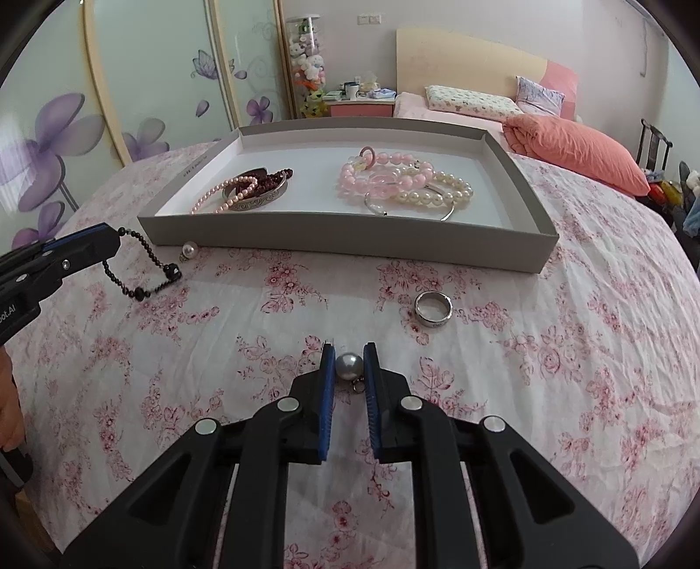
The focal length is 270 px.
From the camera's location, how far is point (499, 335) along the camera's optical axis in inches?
5.10

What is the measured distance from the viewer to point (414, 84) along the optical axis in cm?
154.0

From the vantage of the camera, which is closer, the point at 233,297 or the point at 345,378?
the point at 345,378

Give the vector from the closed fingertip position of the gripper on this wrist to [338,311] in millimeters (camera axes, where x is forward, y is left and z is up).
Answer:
(18, 7, 22)

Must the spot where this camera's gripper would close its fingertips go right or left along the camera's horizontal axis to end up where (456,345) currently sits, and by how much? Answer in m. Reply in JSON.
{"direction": "right", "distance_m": 0.054}

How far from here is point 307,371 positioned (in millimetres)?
126

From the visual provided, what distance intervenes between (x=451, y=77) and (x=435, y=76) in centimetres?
12.1

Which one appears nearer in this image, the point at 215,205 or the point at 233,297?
the point at 233,297

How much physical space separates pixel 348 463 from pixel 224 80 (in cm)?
170.3

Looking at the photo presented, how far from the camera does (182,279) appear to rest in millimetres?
172

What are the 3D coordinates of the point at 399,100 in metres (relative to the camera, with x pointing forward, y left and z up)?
(1.496, -0.333, 1.236)

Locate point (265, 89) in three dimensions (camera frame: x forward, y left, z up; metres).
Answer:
(1.457, 0.590, 1.363)

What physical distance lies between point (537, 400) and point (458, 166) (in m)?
0.234

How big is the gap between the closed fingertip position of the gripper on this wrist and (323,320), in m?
0.027

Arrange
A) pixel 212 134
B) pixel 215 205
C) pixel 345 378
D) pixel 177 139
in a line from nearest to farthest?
pixel 345 378
pixel 215 205
pixel 177 139
pixel 212 134

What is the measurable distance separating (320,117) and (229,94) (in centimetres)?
78.5

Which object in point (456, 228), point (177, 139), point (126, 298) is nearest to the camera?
point (456, 228)

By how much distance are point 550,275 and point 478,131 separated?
203mm

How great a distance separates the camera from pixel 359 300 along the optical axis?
151 millimetres

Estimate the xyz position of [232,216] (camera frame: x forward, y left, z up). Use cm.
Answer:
(15.8, 7.6, 4.4)

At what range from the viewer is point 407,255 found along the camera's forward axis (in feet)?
0.536

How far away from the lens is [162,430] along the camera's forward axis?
0.337 feet

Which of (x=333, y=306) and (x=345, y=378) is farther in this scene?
(x=333, y=306)

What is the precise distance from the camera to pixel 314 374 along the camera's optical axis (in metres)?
0.096

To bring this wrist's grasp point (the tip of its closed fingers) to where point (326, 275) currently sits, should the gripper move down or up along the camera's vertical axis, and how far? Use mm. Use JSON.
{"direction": "up", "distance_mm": 42}

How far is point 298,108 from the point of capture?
185.0 cm

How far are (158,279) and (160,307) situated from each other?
0.031 meters
